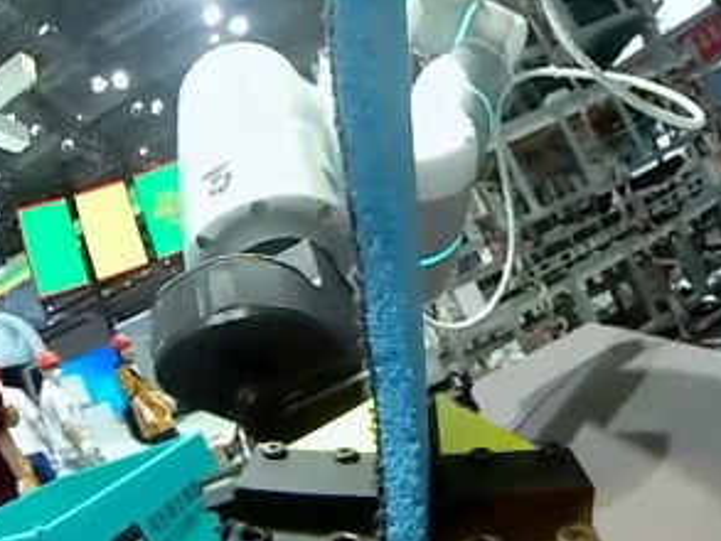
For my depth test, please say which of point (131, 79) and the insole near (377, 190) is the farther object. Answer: Point (131, 79).
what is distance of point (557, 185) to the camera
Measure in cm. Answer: 230.5 centimetres.
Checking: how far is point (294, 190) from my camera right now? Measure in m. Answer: 0.255 metres.
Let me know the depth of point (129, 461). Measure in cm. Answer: 69.8 centimetres.
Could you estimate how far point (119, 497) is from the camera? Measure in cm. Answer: 45.6 centimetres.
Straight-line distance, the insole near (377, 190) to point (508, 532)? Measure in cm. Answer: 5.6 centimetres.
